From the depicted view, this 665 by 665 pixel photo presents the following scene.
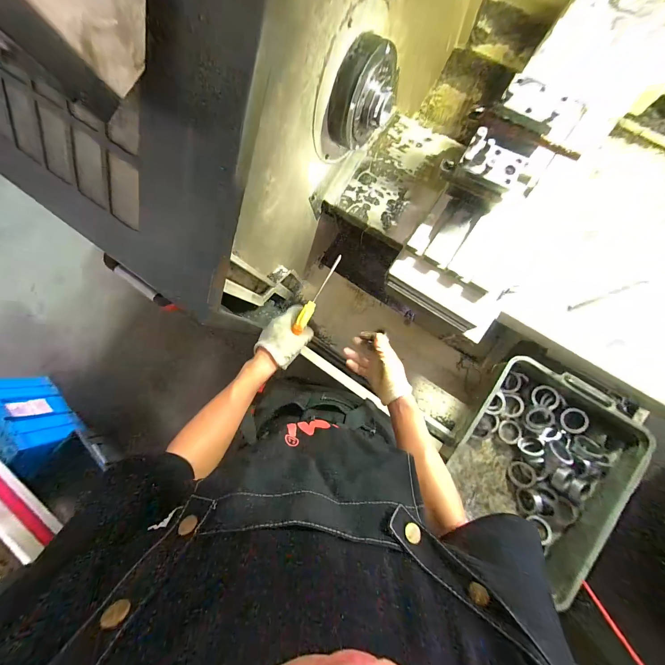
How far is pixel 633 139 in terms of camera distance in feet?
2.502

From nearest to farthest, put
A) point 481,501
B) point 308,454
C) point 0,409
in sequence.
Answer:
1. point 308,454
2. point 481,501
3. point 0,409

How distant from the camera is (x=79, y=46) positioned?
21.5 centimetres

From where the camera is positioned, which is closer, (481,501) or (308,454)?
(308,454)

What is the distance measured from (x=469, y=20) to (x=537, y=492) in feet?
3.849

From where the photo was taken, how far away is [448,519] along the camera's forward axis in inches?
16.73

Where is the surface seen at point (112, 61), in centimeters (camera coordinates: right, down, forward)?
(-18.2, -22.4, 23.9)

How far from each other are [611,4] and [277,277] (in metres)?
0.826

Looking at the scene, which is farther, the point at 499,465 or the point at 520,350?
the point at 520,350

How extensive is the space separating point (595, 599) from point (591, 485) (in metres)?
0.356

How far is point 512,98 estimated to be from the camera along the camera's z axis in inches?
17.79

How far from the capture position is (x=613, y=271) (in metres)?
0.863

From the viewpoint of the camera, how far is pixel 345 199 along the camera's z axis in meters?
0.685

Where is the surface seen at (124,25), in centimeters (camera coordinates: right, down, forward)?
(-16.8, -24.7, 23.3)

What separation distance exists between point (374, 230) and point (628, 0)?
1.954ft

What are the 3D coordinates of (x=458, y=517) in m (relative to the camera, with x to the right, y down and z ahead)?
(0.184, 0.271, 0.423)

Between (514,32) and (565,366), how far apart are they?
0.894m

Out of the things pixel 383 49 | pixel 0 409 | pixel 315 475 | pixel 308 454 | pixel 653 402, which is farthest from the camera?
pixel 0 409

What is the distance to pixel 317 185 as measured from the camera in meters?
0.628

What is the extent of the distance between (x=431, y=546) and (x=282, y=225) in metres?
0.584

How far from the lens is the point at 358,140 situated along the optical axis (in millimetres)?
575

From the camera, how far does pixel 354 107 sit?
1.624 ft

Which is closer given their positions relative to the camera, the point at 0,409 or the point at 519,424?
the point at 519,424
